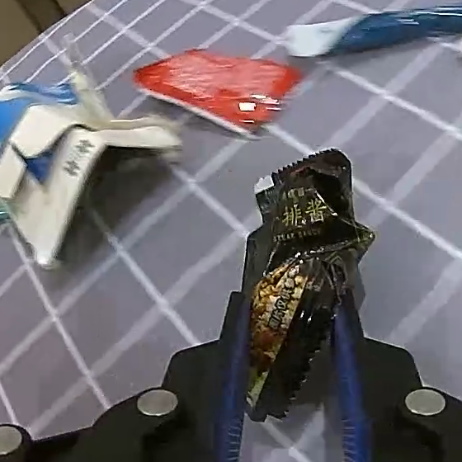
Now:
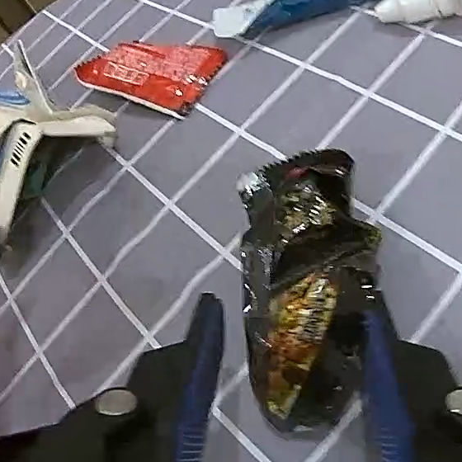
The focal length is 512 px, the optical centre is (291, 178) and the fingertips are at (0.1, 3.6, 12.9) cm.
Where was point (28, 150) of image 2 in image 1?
[88, 160]
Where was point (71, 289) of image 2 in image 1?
[124, 307]
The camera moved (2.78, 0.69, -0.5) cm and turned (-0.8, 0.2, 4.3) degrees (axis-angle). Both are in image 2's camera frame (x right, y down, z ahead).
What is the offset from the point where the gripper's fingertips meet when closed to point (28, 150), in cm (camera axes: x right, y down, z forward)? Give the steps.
Same point in image 1: (88, 160)
Lens distortion: too large to triangulate
Depth ≈ 17.7 cm
Right of the camera ≈ -10.1 cm
Down from the camera ≈ -1.1 cm
Offset = (right, down, depth) - fingertips = (-10.1, -1.1, 17.7) - (0.1, 3.6, 12.9) = (-10.2, -4.7, 4.8) cm
Between the fingers? no
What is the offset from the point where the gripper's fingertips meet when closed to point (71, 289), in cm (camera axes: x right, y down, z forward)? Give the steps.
Same point in image 1: (124, 307)
Lens distortion: too large to triangulate
Depth ≈ 17.9 cm
Right of the camera ≈ -8.4 cm
Down from the camera ≈ 4.2 cm
Offset = (right, down, depth) - fingertips = (-8.4, 4.2, 17.9) - (0.1, 3.6, 12.9) = (-8.5, 0.6, 5.0) cm
Between the fingers? no
